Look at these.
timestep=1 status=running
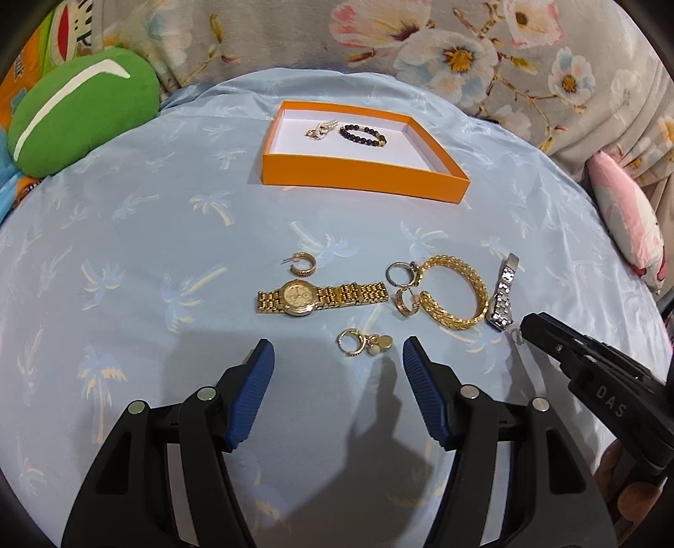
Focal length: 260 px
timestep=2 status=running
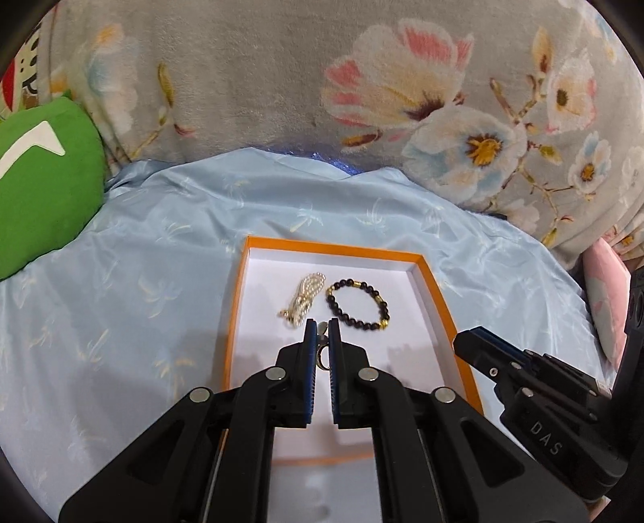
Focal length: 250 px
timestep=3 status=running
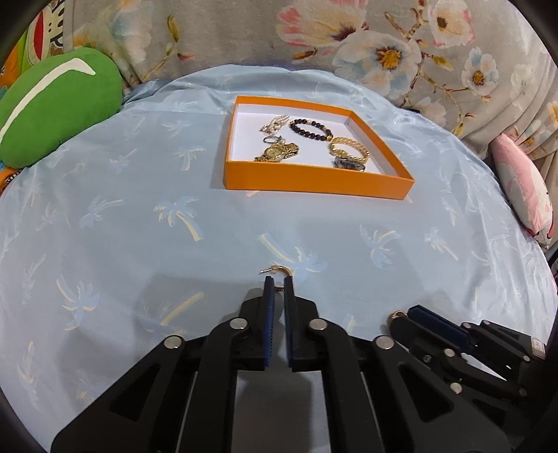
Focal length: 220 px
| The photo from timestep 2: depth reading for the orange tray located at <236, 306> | 19.2 centimetres |
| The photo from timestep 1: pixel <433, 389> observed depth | 8.0 centimetres |
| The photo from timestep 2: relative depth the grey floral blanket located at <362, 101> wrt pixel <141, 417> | 14.6 centimetres |
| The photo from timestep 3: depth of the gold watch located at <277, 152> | 23.2 centimetres |
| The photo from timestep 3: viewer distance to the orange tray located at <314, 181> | 19.6 centimetres |
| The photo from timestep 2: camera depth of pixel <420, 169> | 35.6 centimetres |
